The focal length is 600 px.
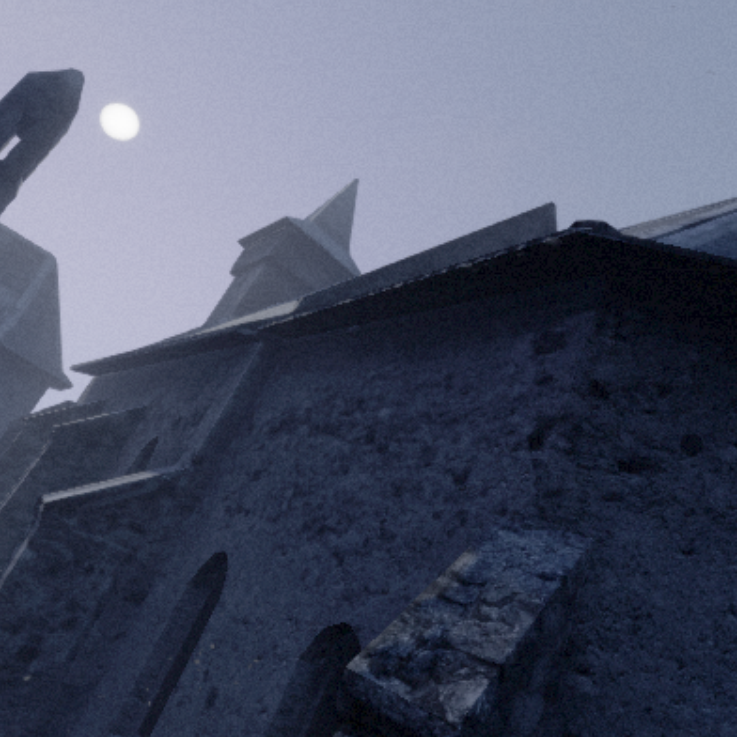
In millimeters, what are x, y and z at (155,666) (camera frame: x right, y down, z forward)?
(-2368, 3411, 7406)

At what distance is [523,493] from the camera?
164 inches

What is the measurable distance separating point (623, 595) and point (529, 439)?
1.24 meters

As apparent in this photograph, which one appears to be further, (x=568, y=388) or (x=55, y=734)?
(x=55, y=734)

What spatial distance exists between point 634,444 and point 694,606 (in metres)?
1.09

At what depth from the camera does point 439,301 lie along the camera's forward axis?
633 centimetres

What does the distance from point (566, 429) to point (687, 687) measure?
5.68 feet

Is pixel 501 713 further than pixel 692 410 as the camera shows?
No

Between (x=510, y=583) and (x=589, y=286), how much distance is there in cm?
256

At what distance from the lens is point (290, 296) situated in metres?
24.0

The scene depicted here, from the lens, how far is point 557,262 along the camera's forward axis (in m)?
4.71

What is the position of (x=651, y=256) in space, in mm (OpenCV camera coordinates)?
(2047, -805, 4062)

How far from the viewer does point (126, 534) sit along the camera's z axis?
841 cm

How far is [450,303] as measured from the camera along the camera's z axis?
6.32m

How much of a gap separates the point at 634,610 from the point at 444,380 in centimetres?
268

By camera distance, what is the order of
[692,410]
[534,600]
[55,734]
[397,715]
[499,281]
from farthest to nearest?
[55,734], [499,281], [692,410], [534,600], [397,715]

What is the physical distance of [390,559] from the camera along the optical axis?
16.2 ft

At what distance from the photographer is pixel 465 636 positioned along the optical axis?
3119 mm

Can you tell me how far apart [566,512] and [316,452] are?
351 centimetres

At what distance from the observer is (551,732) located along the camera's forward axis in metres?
3.48

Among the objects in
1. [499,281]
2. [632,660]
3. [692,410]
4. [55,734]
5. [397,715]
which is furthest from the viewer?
[55,734]

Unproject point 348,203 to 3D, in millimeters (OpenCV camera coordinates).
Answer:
(-678, -7316, 26855)

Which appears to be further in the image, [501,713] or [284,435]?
[284,435]
